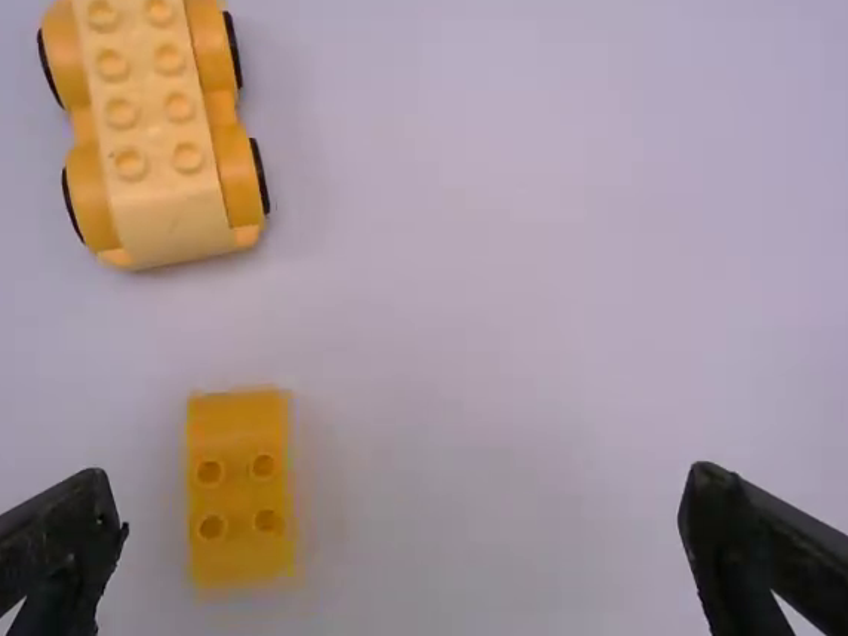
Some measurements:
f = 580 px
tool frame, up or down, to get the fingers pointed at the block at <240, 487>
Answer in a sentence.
In the gripper's own frame, pointing straight at the block at <240, 487> requires the gripper to move down.
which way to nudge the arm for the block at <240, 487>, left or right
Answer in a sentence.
Compared with the jaws, the block at <240, 487> is off to the left.
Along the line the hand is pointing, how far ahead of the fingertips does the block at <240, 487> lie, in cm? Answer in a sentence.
The gripper's remaining advance to be level with the block at <240, 487> is 6.0 centimetres.
